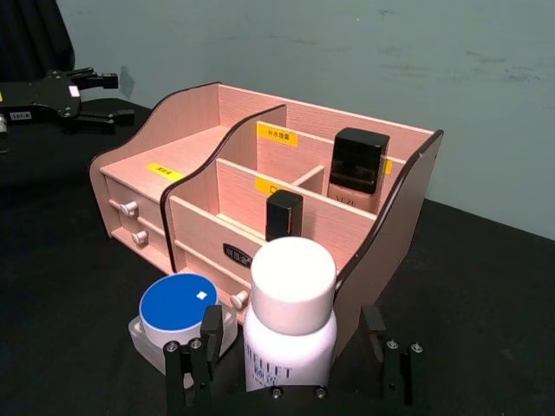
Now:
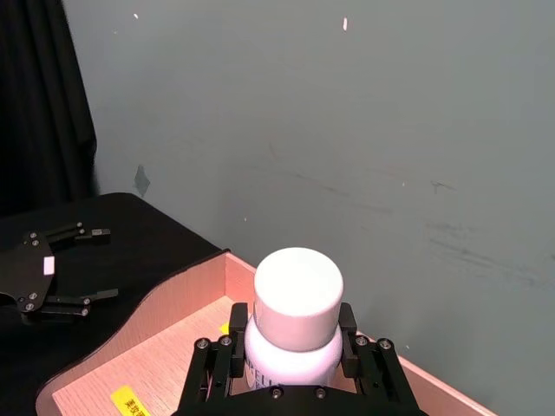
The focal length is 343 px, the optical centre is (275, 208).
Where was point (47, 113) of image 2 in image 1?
[19, 19]
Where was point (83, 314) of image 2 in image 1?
[110, 122]
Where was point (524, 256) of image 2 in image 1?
[448, 58]
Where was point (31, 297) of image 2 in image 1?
[67, 109]
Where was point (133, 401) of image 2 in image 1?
[161, 168]
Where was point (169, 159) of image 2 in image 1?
[151, 51]
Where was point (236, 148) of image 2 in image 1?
[215, 23]
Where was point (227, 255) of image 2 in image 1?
[219, 85]
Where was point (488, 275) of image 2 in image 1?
[425, 82]
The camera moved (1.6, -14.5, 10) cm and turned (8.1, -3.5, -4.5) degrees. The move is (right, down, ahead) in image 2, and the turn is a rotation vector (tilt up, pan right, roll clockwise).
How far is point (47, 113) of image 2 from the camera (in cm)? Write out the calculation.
Match in image 1: (19, 19)
Lens distortion: small
Corrected for the turn = (19, 19) rotated by (-8.1, 3.5, 4.5) degrees = (77, 68)
Parallax in y = 68 - 113 = -45 px
Pixels from centre = 68 - 208 = -140 px
Depth = (focal length * move down - pixels from centre * move ahead) / parallax = (343 * (-14.5) - (-140) * 10) / (-45) = (-4973.5 - (-1400)) / (-45) = -3573.5 / (-45) = 79.4 cm
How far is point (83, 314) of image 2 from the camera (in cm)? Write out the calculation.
Match in image 1: (110, 122)
Lens distortion: small
Corrected for the turn = (110, 122) rotated by (-8.1, 3.5, 4.5) degrees = (144, 162)
Parallax in y = 162 - 314 = -152 px
Pixels from centre = 162 - 208 = -46 px
Depth = (focal length * move down - pixels from centre * move ahead) / parallax = (343 * (-14.5) - (-46) * 10) / (-152) = (-4973.5 - (-460)) / (-152) = -4513.5 / (-152) = 29.7 cm
